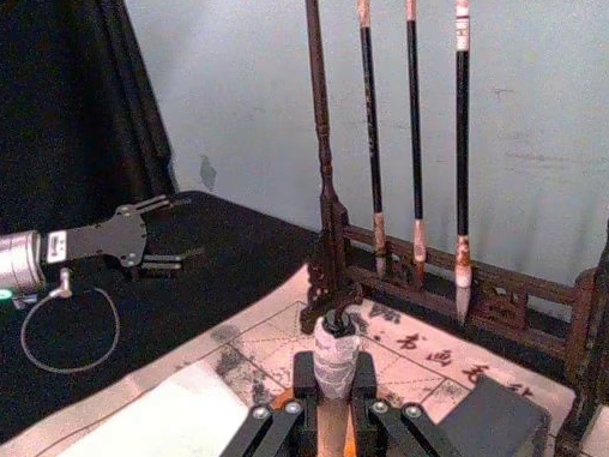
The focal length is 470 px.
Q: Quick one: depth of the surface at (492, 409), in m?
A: 0.303 meters
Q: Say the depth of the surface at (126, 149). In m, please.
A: 1.005 meters
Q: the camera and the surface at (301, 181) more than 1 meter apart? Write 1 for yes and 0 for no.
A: 0
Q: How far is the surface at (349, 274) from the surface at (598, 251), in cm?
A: 23.2 centimeters
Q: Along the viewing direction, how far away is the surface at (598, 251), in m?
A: 0.419 meters
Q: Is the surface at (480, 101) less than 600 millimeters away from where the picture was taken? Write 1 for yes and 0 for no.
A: 1
